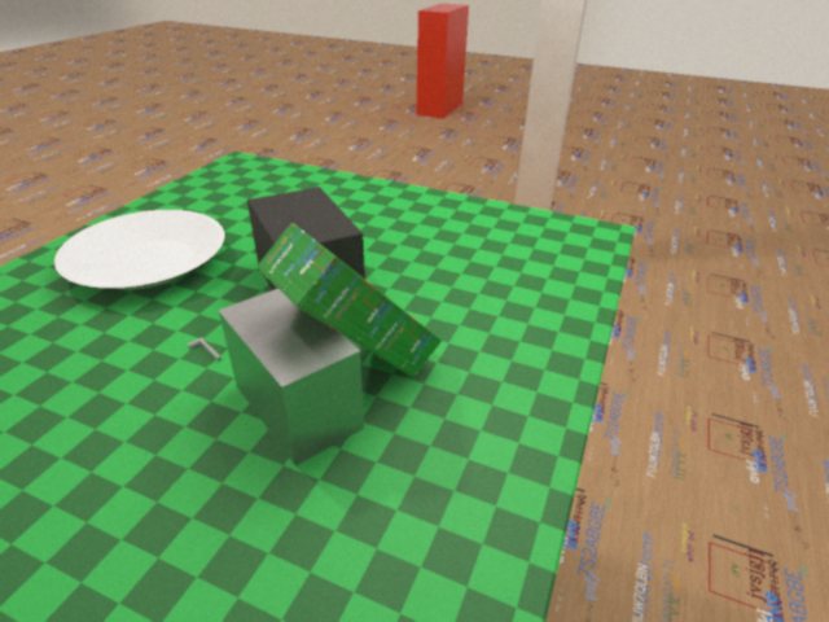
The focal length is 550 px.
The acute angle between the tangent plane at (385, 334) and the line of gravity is 0°.
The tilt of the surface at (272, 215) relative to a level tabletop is 0°.
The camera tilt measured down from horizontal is 36°.
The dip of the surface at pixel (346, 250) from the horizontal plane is 90°.
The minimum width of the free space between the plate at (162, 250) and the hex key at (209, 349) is 8 cm.
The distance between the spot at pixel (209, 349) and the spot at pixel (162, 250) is 19 cm.
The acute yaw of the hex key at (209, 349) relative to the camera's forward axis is 45°.
